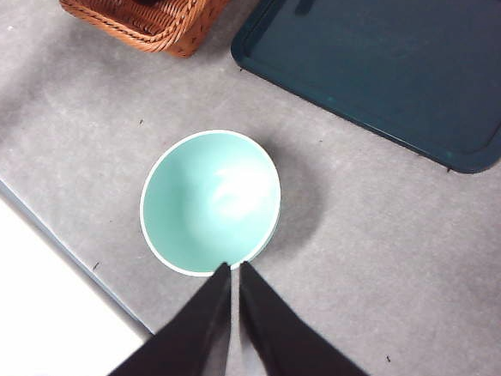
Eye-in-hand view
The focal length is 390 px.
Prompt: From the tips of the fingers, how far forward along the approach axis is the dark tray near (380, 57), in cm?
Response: 26.3 cm

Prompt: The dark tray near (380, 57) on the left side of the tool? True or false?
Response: false

